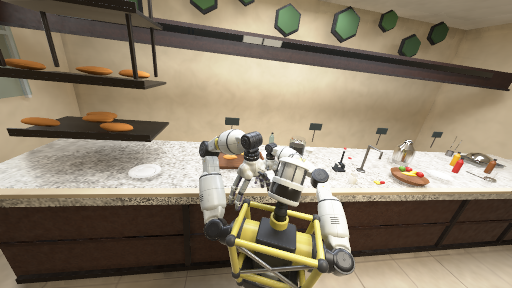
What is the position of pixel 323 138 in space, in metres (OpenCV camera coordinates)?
(2.035, -0.166, 5.459)

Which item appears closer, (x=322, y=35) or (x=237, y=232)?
(x=237, y=232)

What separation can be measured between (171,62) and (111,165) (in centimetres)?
319.0

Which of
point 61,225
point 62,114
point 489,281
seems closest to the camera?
point 61,225

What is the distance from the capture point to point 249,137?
2.838ft

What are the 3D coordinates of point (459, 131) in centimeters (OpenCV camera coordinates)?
(552.8, -34.0, 492.0)

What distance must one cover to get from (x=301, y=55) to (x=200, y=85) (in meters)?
2.540

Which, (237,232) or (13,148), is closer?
(237,232)

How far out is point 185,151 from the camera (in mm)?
2174

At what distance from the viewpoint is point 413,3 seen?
12.232 feet

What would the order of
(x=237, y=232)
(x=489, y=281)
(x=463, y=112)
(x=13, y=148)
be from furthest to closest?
(x=463, y=112), (x=13, y=148), (x=489, y=281), (x=237, y=232)

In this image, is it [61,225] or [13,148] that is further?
[13,148]

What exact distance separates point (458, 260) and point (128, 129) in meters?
4.081

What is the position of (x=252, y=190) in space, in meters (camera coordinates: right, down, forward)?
(-0.030, 0.398, 1.550)

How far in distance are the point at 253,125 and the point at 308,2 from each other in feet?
10.118

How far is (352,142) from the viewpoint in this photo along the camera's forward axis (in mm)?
5673

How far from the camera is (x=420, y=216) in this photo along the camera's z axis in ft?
7.043

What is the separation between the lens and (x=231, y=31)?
8.678 feet

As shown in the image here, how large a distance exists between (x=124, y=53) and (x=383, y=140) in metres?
7.430

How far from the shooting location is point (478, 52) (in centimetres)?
461.6

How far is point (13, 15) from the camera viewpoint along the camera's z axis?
2232 millimetres

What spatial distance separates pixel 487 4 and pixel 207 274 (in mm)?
6482

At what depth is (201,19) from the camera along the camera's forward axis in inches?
153.16
